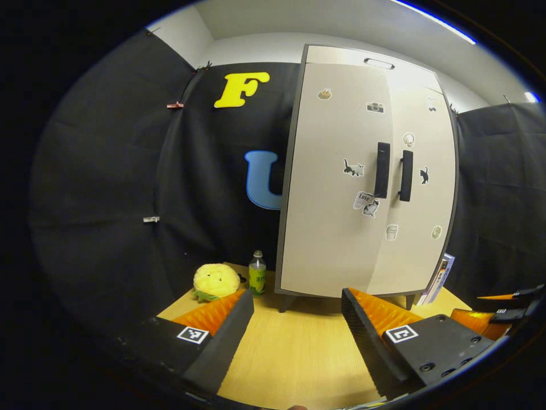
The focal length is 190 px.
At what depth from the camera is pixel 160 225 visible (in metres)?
0.817

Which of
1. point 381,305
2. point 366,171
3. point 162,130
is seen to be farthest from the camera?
point 162,130

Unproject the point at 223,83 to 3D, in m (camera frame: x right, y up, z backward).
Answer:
(-0.326, 0.809, -0.826)

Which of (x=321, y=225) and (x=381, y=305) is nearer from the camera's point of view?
(x=381, y=305)

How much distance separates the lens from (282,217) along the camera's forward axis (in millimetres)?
435

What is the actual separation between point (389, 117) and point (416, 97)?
0.168 metres

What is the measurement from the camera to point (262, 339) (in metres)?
0.363

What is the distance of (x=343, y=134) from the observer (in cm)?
37.1

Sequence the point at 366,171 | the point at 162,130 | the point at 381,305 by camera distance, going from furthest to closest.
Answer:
the point at 162,130, the point at 366,171, the point at 381,305

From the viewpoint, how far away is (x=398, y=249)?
1.211ft

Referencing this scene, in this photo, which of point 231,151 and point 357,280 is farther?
point 231,151

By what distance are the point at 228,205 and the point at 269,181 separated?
0.772ft

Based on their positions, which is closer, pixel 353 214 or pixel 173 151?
pixel 353 214

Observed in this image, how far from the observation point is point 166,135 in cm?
80.4

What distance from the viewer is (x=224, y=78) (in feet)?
2.703

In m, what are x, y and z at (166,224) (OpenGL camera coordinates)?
(-0.567, -0.110, -0.839)

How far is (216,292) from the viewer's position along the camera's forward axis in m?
0.515

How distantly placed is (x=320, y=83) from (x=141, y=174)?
841 mm

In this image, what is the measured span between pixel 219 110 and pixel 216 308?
1014 millimetres

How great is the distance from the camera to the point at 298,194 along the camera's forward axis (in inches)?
16.56

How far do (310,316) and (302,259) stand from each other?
25.7cm

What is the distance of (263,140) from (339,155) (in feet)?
1.684

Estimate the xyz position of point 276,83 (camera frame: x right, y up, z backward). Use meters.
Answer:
(-0.009, 0.742, -0.776)
